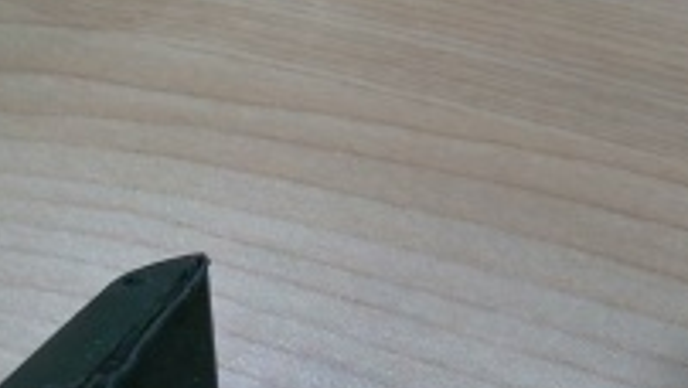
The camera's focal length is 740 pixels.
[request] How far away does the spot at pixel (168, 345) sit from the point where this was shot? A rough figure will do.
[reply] approx. 79 mm
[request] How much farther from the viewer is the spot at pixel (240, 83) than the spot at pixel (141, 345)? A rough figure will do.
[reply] approx. 75 mm
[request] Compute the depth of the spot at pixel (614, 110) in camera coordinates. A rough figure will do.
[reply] approx. 131 mm
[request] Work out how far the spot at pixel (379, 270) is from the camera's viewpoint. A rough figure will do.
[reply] approx. 121 mm
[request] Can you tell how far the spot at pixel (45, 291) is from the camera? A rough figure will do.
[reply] approx. 129 mm
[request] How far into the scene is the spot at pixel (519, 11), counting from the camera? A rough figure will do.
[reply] approx. 148 mm
